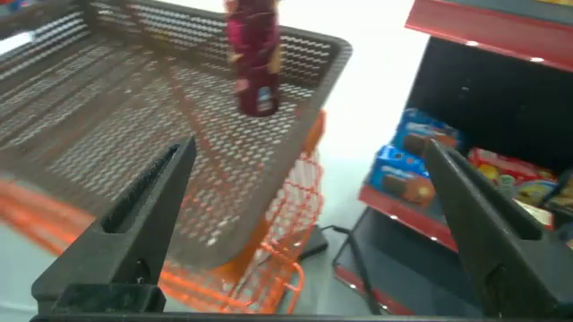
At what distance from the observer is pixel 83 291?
0.063 metres

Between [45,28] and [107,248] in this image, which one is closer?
[107,248]

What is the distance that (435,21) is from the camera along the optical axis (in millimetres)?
384

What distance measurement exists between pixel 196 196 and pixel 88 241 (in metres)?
0.261

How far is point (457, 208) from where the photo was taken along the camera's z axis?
0.341 ft

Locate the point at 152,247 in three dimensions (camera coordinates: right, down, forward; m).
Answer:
(-0.041, 0.025, 0.089)

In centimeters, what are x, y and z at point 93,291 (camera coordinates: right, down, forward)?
(-4.2, 2.8, 6.4)

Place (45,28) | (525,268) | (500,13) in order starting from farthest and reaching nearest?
(45,28)
(500,13)
(525,268)

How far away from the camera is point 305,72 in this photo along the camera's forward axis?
44.7 centimetres

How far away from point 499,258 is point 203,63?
50.9cm

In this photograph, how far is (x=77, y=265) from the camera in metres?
0.069

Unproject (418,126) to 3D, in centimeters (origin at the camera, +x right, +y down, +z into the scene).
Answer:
(31.4, -9.1, 69.0)

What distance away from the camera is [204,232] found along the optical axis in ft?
1.010

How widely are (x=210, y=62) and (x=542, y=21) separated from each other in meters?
0.457

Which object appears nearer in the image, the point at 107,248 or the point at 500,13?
the point at 107,248

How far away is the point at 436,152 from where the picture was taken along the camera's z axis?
0.396ft

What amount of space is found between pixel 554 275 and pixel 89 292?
0.107 meters

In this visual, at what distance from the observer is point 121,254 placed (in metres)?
0.073

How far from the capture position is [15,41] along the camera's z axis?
0.460 m

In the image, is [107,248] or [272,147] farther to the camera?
[272,147]

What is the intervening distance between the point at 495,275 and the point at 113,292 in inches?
3.97

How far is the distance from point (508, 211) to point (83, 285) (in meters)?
0.116

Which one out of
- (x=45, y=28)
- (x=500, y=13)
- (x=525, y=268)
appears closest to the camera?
(x=525, y=268)
